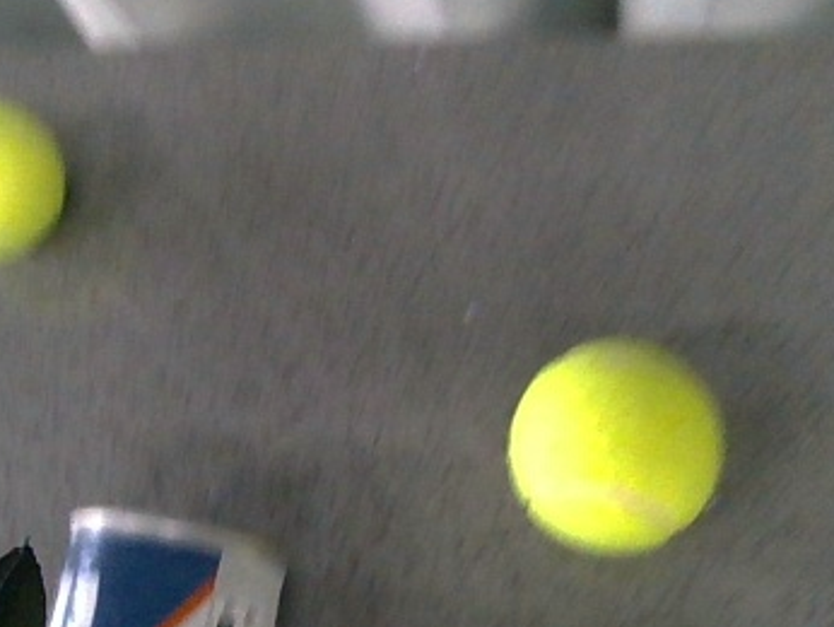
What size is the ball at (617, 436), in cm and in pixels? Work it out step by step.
Actual size ~ 6.8 cm
Edge pixels: (617, 338), (617, 553)
Apparent size = 553 - 338 = 215 px
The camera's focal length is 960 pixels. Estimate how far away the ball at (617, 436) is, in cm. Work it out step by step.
Depth = focal length * actual size / apparent size = 960 * 6.8 / 215 = 30.4 cm
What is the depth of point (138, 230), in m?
0.45
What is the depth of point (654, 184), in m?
0.39
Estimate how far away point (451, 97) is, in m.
0.44
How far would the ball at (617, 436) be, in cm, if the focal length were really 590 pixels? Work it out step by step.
Depth = focal length * actual size / apparent size = 590 * 6.8 / 215 = 18.7 cm
